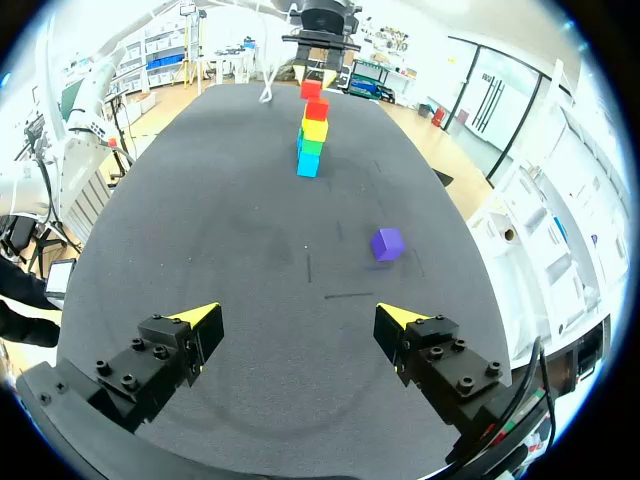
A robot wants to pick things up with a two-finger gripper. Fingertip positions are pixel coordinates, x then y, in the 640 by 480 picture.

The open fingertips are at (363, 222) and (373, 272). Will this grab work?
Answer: No

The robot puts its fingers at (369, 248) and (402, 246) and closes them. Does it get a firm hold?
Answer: Yes

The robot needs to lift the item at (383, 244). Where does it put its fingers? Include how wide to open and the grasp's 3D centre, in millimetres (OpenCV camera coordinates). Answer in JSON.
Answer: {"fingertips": [[362, 236], [408, 260]], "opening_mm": 69, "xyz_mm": [102, 19, 259]}

